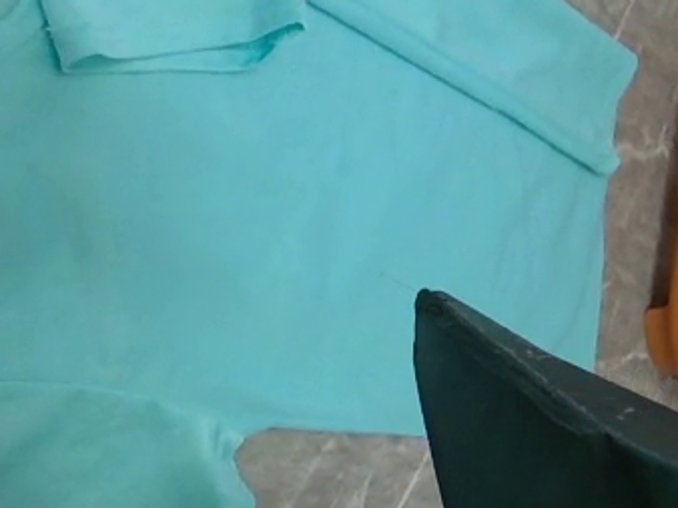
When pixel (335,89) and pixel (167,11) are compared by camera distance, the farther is pixel (335,89).
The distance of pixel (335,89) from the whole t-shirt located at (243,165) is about 84 millimetres.
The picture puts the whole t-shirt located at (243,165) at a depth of 418 millimetres.
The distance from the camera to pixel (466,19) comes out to 544 millimetres.
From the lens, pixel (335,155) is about 466 millimetres away.
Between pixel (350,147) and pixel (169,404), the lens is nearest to pixel (169,404).
